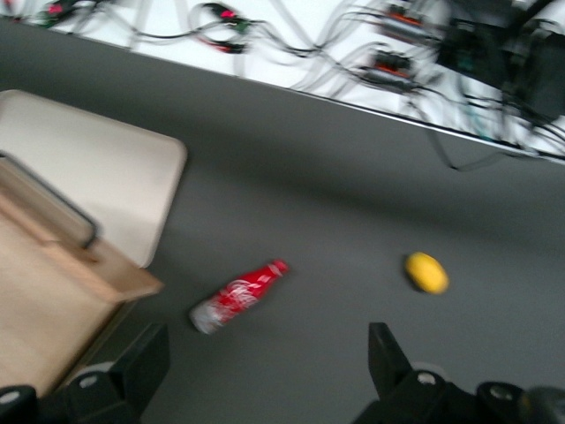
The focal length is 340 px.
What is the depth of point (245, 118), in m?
0.688
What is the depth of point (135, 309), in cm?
64.7
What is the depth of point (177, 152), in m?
0.672
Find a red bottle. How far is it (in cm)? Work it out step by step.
Position in the image: (244, 291)
Endpoints: (195, 325), (286, 263)
Size in the image = √((286 - 195)² + (325 - 263)²) = 110 px
Real size ≈ 20.0 cm
Distance from the camera = focal length × real size / size in the image = 340 × 20.0 / 110 = 61.8 cm
